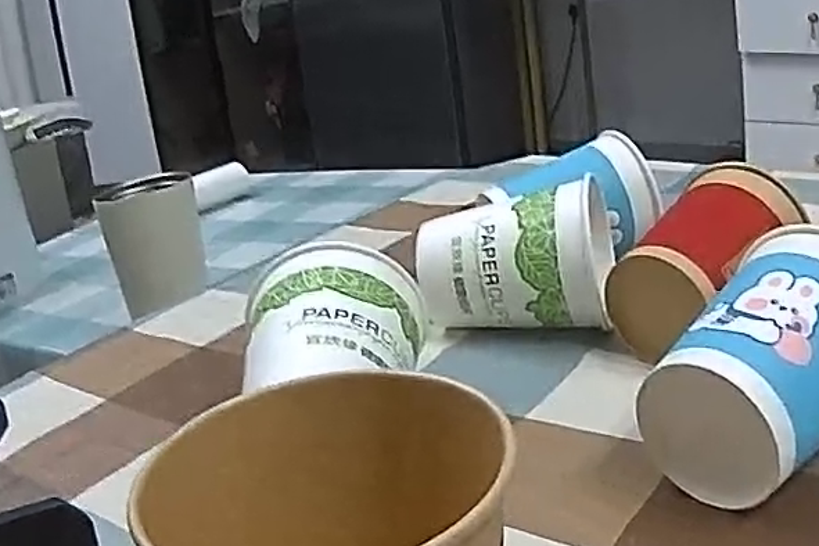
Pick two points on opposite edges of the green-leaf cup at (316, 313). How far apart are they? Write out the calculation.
Real size ≈ 7.1 cm
Edges: (247, 323), (422, 298)
Size in pixels = √((422 - 247)² + (323 - 298)²) = 177 px
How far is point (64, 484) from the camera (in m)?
0.330
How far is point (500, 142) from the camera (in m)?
2.285
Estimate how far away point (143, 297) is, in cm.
69.0
